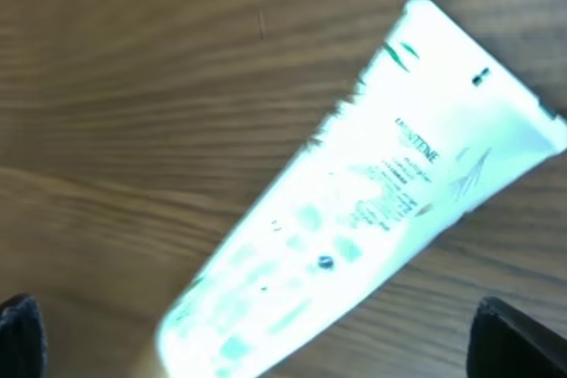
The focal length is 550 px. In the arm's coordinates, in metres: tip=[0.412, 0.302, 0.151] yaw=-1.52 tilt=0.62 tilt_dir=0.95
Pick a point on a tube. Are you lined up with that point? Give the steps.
Tube: pixel (440, 129)
Going straight down, the gripper lands at: (425, 199)
Gap right in the picture ≈ 0.005 m
Gap up in the picture ≈ 0.027 m
Picture right, in the arm's axes = (cos(yaw), sin(yaw)) = (cos(-1.52), sin(-1.52)) = (0.051, -0.999)
Picture up, in the arm's axes = (-sin(yaw), cos(yaw)) = (0.999, 0.051)
Move = gap right × picture right + gap up × picture up = 0.005 × (0.051, -0.999) + 0.027 × (0.999, 0.051) = (0.027, -0.004) m
New position = tip + move = (0.412, 0.302) + (0.027, -0.004) = (0.439, 0.298) m
Length of the move = √(0.027² + (-0.004)²) = 0.027 m
Lined up (within 0.02 m)? 0.027 ≥ 0.02, so no
